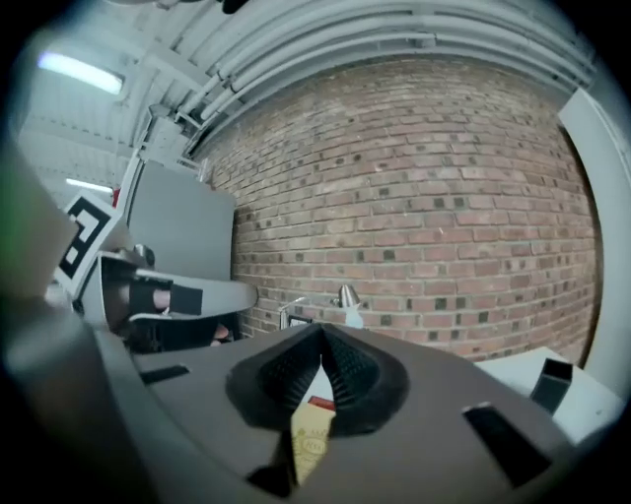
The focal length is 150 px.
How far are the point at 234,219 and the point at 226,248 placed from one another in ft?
0.809

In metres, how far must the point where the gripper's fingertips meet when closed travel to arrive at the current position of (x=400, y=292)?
0.465

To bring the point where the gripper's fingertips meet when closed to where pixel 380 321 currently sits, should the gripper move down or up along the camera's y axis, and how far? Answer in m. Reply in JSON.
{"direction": "down", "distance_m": 0.199}

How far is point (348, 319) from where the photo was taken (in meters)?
0.370

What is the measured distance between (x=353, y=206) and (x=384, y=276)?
0.283 meters

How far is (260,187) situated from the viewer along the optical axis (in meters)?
0.767

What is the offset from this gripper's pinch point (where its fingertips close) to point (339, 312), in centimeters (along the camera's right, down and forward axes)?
(8.2, 18.3, 43.6)

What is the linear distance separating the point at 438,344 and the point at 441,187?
556 mm

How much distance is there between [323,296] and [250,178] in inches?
31.40

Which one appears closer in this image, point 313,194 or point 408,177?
point 408,177

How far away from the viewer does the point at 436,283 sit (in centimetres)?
41.8

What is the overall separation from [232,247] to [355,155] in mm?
826

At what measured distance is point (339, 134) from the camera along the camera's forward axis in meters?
0.597

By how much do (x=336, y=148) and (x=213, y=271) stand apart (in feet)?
2.654

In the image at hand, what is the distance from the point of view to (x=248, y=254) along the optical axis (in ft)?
2.489

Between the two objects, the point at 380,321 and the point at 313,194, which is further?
the point at 313,194

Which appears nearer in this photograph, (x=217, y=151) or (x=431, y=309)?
(x=431, y=309)

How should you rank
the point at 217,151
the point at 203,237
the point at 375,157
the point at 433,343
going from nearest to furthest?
the point at 433,343, the point at 375,157, the point at 203,237, the point at 217,151

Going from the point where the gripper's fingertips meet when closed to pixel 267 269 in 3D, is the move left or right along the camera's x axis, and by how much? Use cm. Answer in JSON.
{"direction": "left", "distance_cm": 24.6}

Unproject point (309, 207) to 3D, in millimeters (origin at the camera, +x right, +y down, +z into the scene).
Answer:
(-47, -189, 630)

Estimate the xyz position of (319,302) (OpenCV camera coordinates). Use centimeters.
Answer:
(0.0, 20.8, 57.8)

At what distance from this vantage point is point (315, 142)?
64.6 cm

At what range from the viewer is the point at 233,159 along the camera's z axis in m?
0.935

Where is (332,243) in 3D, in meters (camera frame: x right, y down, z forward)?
(0.050, -0.027, 0.575)

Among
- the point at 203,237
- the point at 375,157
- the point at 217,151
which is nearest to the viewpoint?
the point at 375,157

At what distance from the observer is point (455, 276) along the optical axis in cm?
39.4

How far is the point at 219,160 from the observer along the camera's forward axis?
3.395 ft
